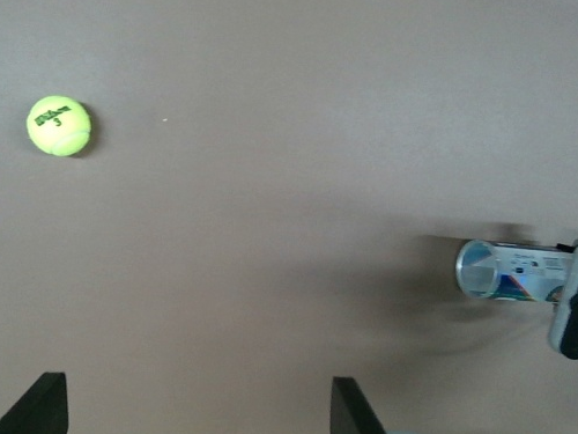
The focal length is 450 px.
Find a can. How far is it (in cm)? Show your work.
Position in the image: (493, 270)
Endpoints: (510, 299), (515, 244)
Apparent size = sqrt((515 - 510)^2 + (299 - 244)^2) = 55 px
Real size ≈ 7.0 cm
Depth = focal length * real size / apparent size = 450 * 7.0 / 55 = 57.3 cm
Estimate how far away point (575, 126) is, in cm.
60.8
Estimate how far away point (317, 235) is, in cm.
60.8
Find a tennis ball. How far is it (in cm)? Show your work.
Position in the image: (58, 123)
Endpoints: (38, 146), (80, 104)
Apparent size = sqrt((80 - 38)^2 + (146 - 104)^2) = 59 px
Real size ≈ 6.8 cm
Depth = focal length * real size / apparent size = 450 * 6.8 / 59 = 51.9 cm
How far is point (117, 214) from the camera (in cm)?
58.0
